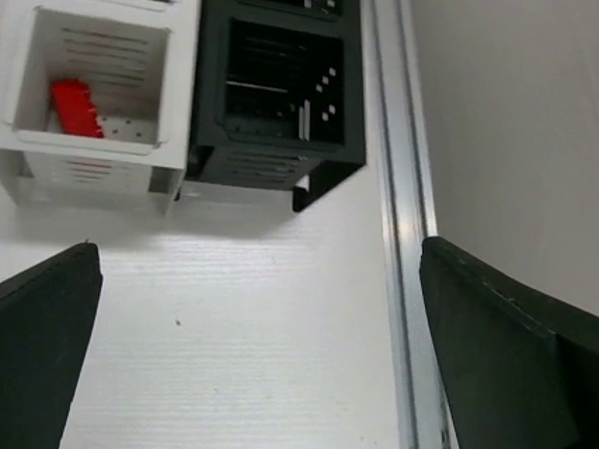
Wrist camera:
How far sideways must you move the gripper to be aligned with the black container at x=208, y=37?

left: 0.037 m

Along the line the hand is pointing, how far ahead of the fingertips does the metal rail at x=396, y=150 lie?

about 0.273 m

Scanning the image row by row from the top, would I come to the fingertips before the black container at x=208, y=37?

no

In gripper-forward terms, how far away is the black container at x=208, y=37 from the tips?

about 0.200 m

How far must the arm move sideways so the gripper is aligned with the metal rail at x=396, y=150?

right: 0.116 m

